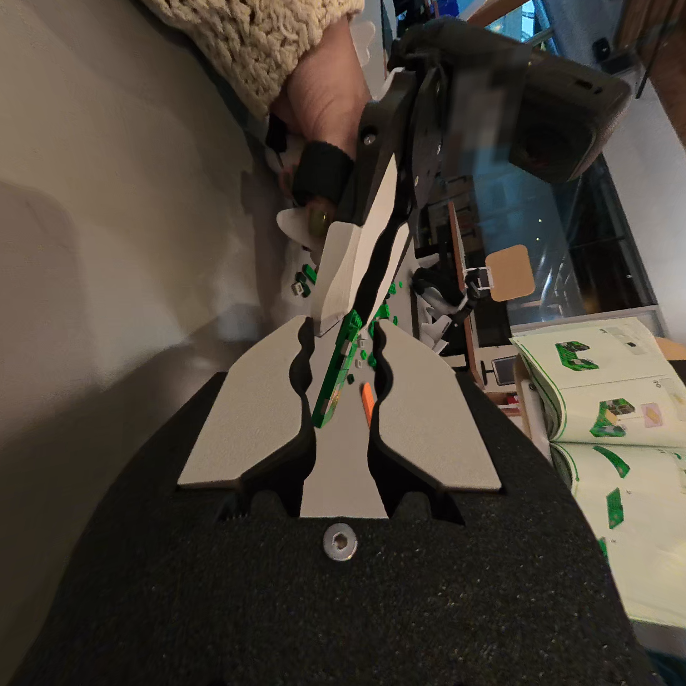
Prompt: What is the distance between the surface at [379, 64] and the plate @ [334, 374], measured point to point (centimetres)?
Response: ~79.9 cm.

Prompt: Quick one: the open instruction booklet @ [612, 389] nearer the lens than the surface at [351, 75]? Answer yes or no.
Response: No.

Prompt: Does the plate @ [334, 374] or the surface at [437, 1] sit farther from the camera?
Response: The surface at [437, 1].

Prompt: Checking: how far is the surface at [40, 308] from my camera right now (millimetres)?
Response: ~83 mm.

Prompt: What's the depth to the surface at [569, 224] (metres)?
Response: ~3.812 m.

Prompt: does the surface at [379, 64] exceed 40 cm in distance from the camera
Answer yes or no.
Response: Yes.

